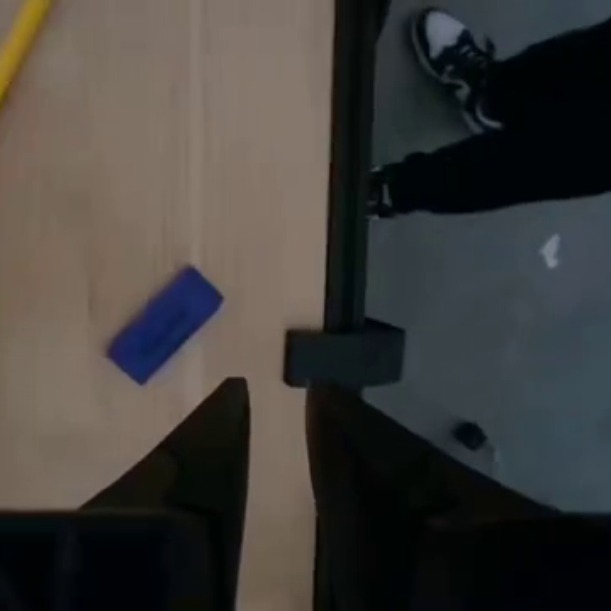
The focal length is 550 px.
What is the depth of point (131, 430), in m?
0.234
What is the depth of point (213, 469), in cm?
6.7
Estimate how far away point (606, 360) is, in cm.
148.3
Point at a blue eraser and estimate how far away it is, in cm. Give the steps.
Location: (165, 323)
Edge pixels: (120, 367), (208, 280)
Size in the image = √((208 − 120)² + (367 − 280)²) = 124 px
Physical size ≈ 5.0 cm
Depth = focal length × physical size / size in the image = 550 × 5.0 / 124 = 22.2 cm
